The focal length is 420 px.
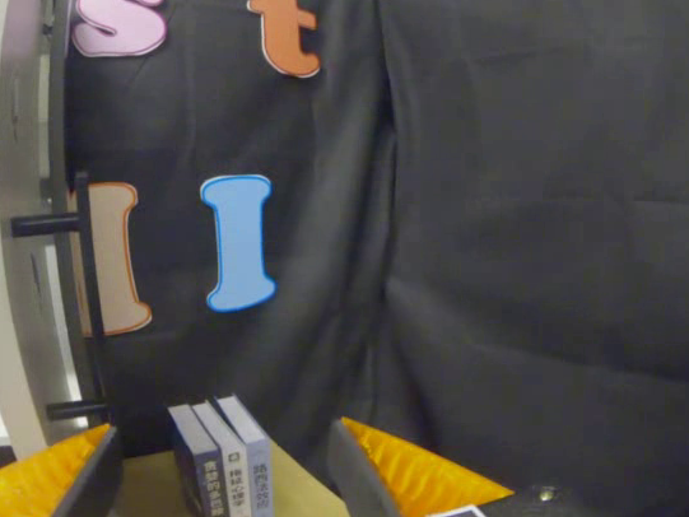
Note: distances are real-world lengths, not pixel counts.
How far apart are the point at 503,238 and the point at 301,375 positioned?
0.55m

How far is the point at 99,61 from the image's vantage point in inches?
22.46

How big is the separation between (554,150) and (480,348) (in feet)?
1.43

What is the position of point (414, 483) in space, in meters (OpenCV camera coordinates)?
(0.026, 0.073, 0.102)

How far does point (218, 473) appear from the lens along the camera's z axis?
0.43 m

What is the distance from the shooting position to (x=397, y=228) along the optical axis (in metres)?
0.90

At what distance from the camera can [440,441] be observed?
85.0 centimetres

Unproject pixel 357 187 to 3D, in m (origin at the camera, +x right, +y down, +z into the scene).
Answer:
(0.031, -0.166, 0.848)

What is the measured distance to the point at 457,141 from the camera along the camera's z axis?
2.547 feet

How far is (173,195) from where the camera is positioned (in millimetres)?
691

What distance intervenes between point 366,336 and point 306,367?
0.551ft

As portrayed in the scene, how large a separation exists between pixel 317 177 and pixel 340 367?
498 millimetres

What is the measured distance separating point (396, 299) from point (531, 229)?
14.10 inches

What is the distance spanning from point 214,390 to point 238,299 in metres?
0.23

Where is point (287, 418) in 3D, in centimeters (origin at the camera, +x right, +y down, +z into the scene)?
(-11.5, 43.1, 89.9)

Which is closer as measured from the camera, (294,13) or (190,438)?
(190,438)

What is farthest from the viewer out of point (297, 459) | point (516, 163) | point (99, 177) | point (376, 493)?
point (297, 459)

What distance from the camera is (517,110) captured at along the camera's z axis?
0.69 metres

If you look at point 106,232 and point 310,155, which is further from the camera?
point 310,155

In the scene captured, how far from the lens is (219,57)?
707mm

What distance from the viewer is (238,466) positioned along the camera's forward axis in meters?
0.45

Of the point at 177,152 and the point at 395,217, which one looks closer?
the point at 177,152

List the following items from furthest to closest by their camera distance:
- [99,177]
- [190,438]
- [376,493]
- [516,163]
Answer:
[516,163] > [99,177] > [190,438] > [376,493]
